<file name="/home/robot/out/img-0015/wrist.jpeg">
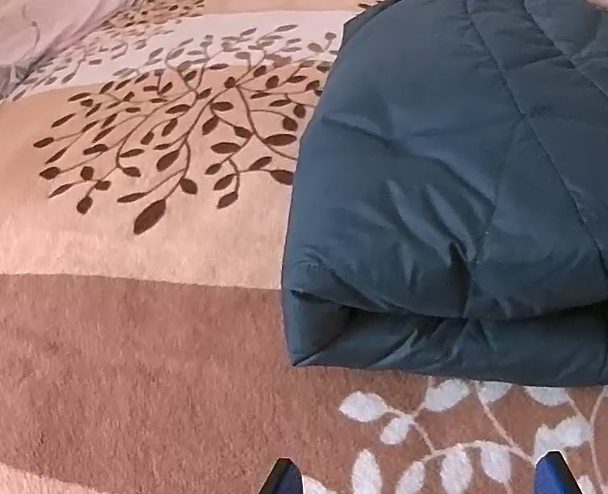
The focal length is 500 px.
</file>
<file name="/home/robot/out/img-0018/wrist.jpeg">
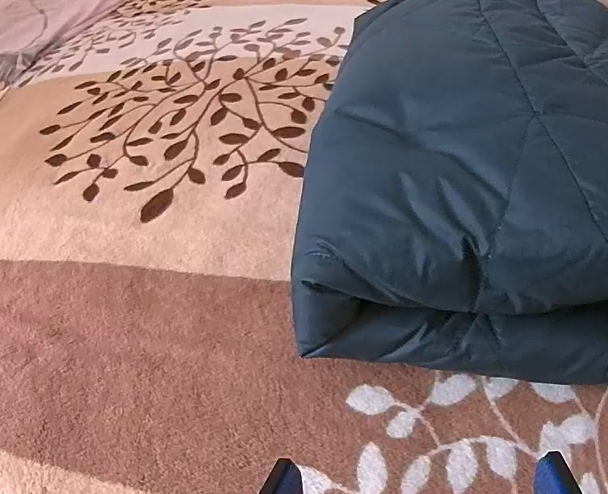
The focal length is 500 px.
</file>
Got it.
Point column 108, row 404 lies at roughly twenty-three centimetres from the camera.
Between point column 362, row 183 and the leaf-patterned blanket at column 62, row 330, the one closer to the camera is point column 362, row 183.
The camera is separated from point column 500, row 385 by twenty-two centimetres.
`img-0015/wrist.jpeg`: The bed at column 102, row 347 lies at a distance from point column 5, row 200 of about twenty-two centimetres.
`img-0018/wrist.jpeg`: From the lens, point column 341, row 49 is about fifty-two centimetres away.
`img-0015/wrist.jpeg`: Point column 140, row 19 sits seventy-two centimetres from the camera.
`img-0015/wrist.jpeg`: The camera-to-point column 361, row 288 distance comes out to twenty centimetres.
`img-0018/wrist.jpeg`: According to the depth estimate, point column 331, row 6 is sixty-six centimetres from the camera.
